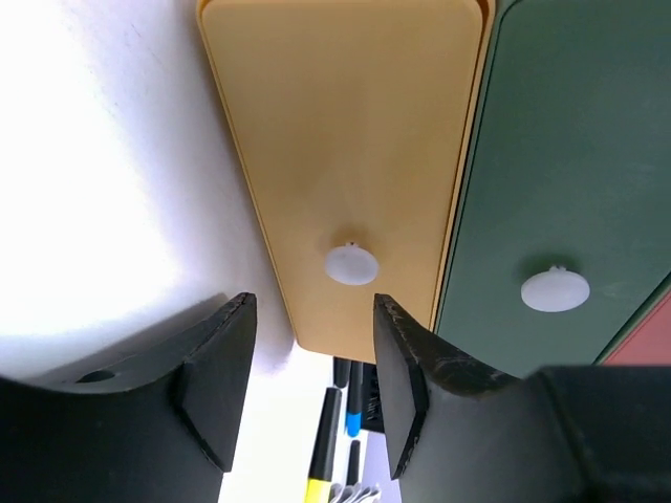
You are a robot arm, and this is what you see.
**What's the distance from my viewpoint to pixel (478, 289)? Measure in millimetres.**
155

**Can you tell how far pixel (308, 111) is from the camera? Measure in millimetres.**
108

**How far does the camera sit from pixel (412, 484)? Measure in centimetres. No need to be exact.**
8

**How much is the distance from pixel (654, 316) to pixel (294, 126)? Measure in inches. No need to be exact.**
6

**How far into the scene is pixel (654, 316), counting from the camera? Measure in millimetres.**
143

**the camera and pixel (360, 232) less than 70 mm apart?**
nope

